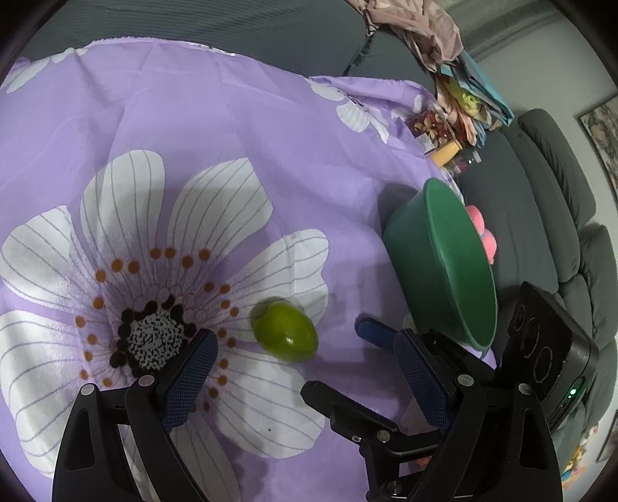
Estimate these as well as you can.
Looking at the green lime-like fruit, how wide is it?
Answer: 0.032 m
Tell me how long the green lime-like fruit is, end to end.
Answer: 0.048 m
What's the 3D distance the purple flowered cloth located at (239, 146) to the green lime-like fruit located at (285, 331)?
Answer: 0.143 m
